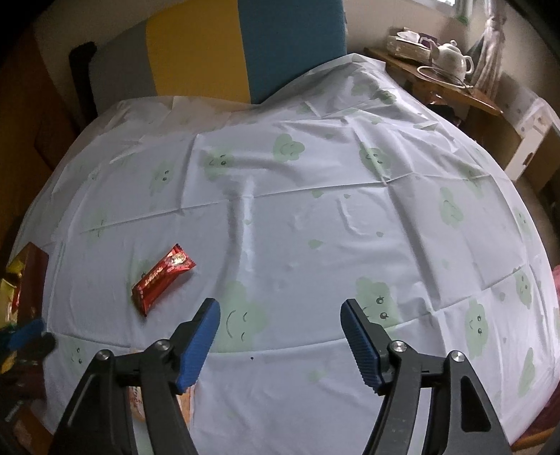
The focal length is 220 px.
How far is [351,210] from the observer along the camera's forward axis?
0.23m

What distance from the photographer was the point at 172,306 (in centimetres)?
18.9

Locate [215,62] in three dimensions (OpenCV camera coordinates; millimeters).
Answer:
(-234, -616, 617)

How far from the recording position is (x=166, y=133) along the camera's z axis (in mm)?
572

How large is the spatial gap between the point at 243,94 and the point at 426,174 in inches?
28.53

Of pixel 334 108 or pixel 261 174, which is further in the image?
pixel 334 108

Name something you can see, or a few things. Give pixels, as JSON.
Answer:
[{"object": "white teapot", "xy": [448, 58]}]

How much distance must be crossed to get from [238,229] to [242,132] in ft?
0.61

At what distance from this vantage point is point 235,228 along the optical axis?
0.23m

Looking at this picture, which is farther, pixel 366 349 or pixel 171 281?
pixel 171 281

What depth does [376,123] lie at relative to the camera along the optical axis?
0.32 meters

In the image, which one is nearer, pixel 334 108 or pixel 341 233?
pixel 341 233

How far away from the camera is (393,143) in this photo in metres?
0.29

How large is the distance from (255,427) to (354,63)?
927 millimetres

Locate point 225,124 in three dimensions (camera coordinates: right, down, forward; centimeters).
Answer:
(-17.5, -33.8, 64.8)

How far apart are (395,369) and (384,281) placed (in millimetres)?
141

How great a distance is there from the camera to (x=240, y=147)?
1.018 feet

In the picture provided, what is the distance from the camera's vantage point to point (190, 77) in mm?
649
